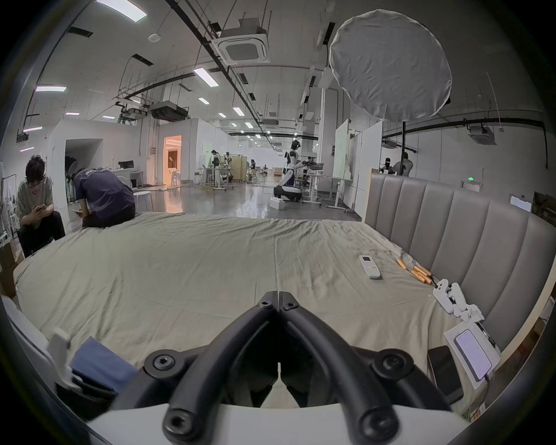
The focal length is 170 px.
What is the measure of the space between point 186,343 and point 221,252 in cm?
38.3

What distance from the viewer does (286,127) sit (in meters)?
6.903

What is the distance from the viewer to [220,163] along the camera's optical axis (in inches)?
234.20

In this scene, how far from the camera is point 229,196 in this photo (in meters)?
4.520

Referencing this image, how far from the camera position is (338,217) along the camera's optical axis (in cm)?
308.2

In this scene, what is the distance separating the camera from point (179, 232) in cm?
73.9

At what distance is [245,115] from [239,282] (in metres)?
8.228

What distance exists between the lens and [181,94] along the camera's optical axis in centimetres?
503.0

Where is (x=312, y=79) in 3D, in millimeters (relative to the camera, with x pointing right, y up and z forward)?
(1321, 5540, 4852)

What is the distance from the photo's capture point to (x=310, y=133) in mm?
6718

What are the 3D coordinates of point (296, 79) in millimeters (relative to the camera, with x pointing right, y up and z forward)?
(711, 5712, 5060)

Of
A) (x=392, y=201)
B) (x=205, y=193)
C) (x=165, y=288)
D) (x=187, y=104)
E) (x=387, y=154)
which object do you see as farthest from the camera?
(x=387, y=154)

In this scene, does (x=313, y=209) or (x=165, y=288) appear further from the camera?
(x=313, y=209)

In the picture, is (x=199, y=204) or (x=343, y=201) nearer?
(x=199, y=204)

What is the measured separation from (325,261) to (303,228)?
0.343 meters

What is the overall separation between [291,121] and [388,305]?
8159mm

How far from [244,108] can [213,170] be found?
337.2 centimetres

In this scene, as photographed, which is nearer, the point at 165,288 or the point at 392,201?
the point at 165,288

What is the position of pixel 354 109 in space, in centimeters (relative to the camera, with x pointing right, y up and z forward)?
(317.6, 468.9, 545.8)

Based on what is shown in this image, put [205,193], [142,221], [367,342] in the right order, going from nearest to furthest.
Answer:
[367,342], [142,221], [205,193]

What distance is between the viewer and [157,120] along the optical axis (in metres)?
5.475

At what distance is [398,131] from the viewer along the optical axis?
21.515ft

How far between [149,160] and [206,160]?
2.741 metres
